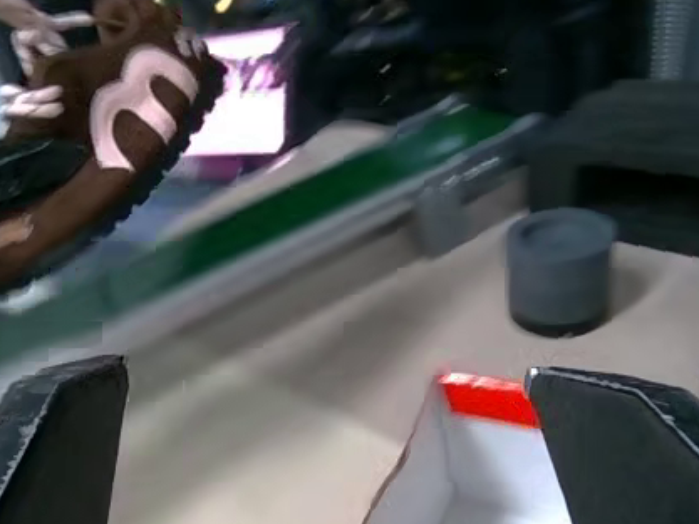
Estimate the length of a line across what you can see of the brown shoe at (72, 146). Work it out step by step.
True size ≈ 8.4 cm
Opposite edges: (7, 92), (140, 203)
Apparent size = √((140 - 7)² + (203 - 92)²) = 173 px
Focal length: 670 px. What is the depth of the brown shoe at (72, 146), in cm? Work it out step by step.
Depth = focal length × true size / apparent size = 670 × 8.4 / 173 = 32.5 cm
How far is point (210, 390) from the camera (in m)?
0.485
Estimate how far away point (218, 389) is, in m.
0.482
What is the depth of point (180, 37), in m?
0.310
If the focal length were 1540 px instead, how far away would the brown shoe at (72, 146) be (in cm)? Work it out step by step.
Depth = focal length × true size / apparent size = 1540 × 8.4 / 173 = 74.8 cm
